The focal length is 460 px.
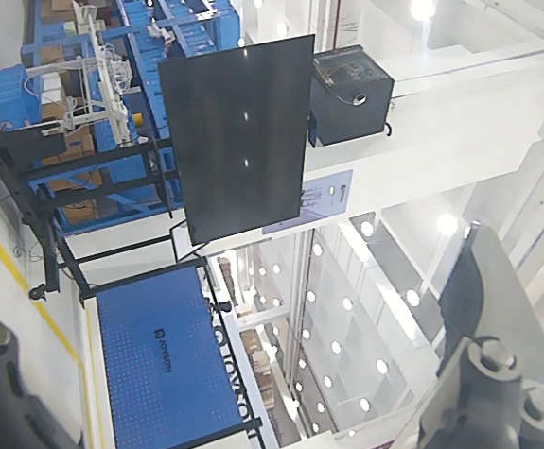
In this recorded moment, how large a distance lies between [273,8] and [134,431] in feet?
17.363

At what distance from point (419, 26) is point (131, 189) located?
3971 millimetres

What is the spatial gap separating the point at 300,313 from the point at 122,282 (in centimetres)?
335.7

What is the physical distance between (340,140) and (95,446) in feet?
9.680

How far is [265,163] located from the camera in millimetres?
2779

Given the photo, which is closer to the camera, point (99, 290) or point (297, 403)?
point (99, 290)

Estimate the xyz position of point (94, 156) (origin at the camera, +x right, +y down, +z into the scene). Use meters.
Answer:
(-1.024, -0.391, 2.547)

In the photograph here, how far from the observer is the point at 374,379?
6.744 meters

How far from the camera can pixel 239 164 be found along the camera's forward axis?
270.0cm

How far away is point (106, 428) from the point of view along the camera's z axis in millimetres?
3152

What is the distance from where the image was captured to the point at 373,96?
3.668 metres

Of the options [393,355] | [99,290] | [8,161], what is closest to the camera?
[8,161]

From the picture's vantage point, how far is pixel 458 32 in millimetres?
4928

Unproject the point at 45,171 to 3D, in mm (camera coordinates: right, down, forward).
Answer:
(-1273, -297, 2472)

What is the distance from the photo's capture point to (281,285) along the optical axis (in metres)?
6.606

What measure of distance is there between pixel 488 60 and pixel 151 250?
3.467 m

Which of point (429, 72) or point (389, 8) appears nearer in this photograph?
point (429, 72)

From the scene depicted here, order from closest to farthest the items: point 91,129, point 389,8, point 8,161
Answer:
1. point 8,161
2. point 91,129
3. point 389,8

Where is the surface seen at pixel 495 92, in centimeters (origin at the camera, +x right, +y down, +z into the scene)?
(195.3, -115.8, 396.8)

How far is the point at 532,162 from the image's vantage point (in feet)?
16.007

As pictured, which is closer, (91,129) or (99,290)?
(91,129)

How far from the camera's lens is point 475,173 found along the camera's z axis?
440.6 cm

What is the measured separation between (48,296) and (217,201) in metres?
1.318
